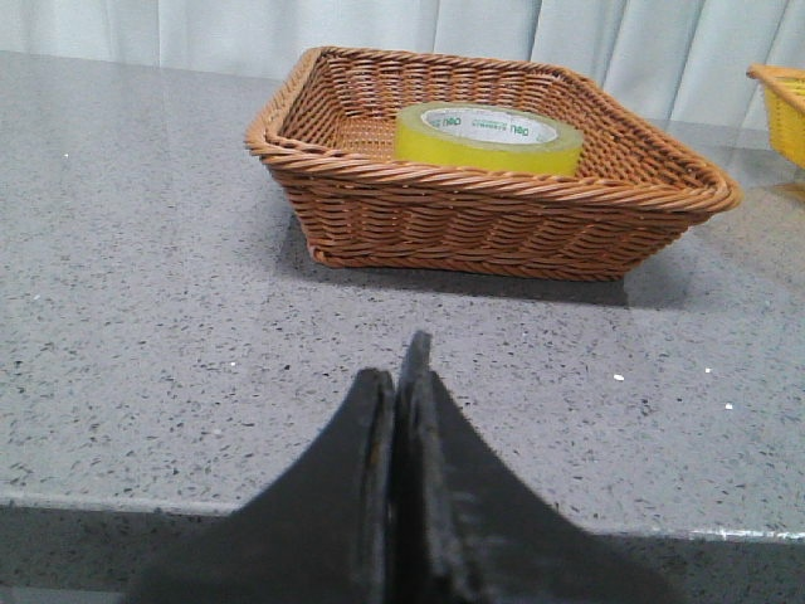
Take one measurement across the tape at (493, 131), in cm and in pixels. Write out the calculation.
Physical span ≈ 10.5 cm
Edges: (395, 127), (581, 147)
Span in the image = √((581 - 395)² + (147 - 127)²) = 187 px
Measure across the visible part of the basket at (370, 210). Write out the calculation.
Physical span ≈ 23.2 cm
Edges: (251, 152), (729, 179)
Span in the image = √((729 - 251)² + (179 - 152)²) = 479 px
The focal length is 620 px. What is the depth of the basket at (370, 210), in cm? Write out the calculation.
Distance = focal length × physical span / span in the image = 620 × 23.2 / 479 = 30.0 cm
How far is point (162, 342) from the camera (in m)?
0.25
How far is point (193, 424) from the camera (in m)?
0.21
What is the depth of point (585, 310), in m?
0.31
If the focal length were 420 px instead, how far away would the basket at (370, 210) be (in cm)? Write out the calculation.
Distance = focal length × physical span / span in the image = 420 × 23.2 / 479 = 20.3 cm
